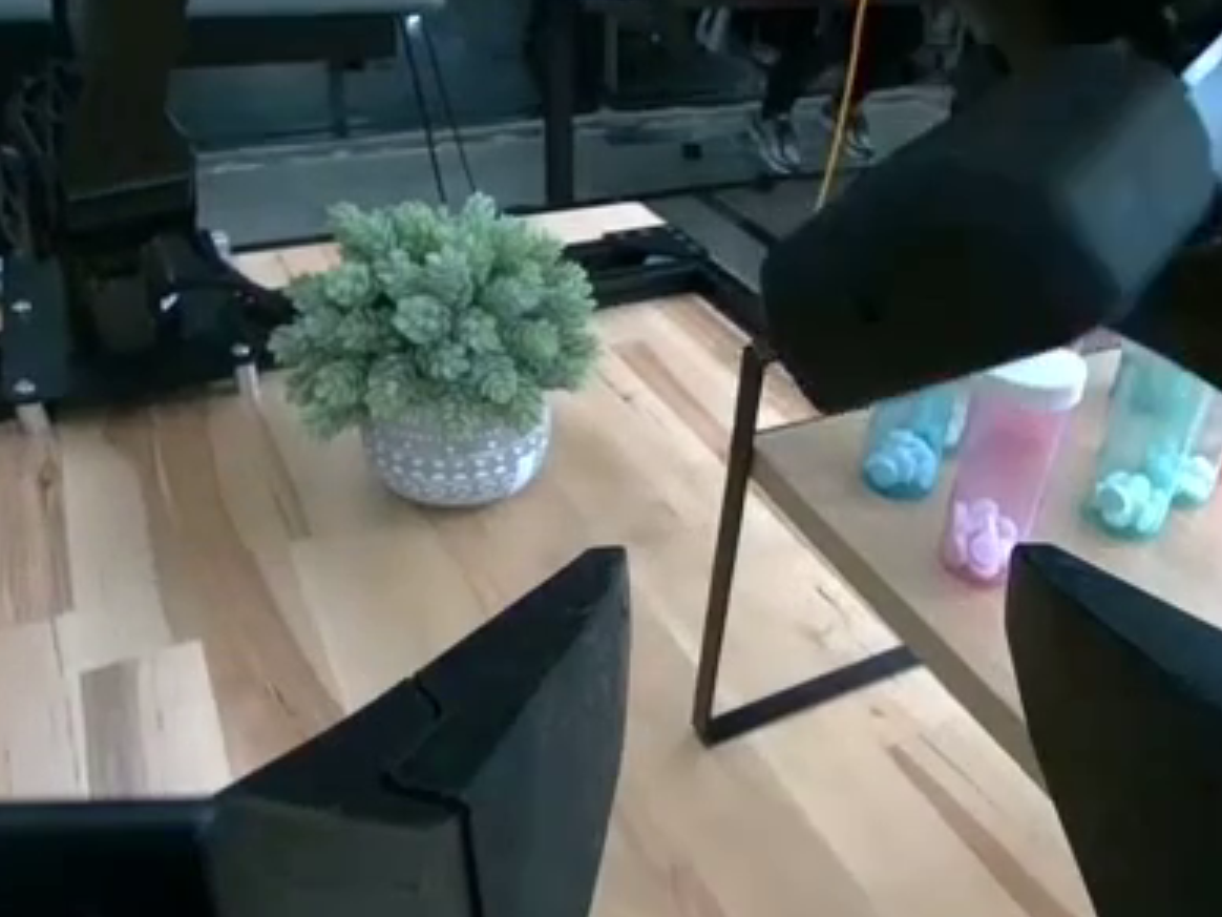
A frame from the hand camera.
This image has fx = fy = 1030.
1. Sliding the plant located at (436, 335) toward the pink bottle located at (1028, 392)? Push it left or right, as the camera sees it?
Right
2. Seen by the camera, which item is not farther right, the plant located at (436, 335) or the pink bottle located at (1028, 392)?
The plant
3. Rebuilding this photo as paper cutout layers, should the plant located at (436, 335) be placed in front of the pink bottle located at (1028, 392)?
No
